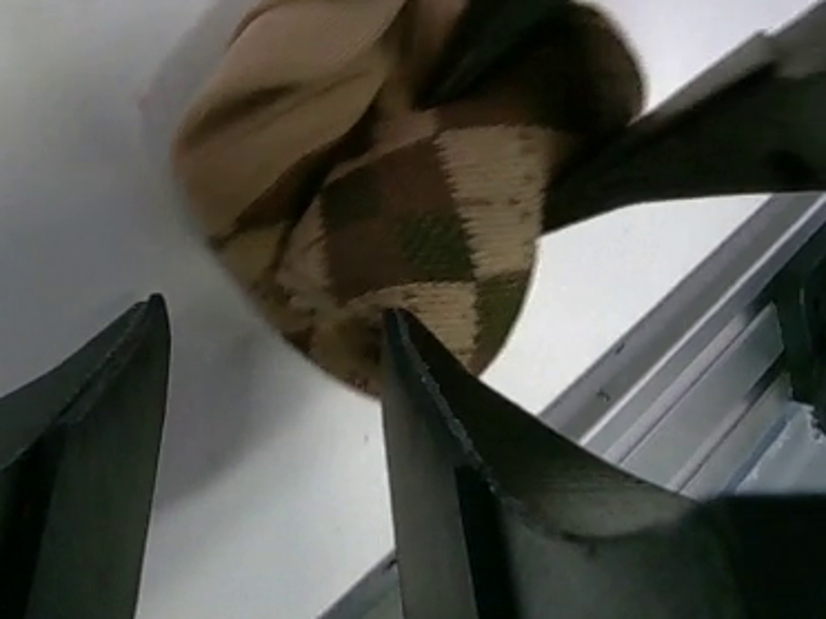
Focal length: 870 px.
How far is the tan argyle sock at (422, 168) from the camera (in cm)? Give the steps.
True size ≈ 6.5 cm
Endpoints: (227, 54), (536, 234)
Size in pixels = √((536 − 227)² + (234 − 54)²) = 358 px
Distance = focal length × true size ÷ size in pixels = 870 × 6.5 ÷ 358 = 15.8 cm
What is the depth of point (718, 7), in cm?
29.4
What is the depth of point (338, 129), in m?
0.17
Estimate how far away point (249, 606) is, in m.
0.19
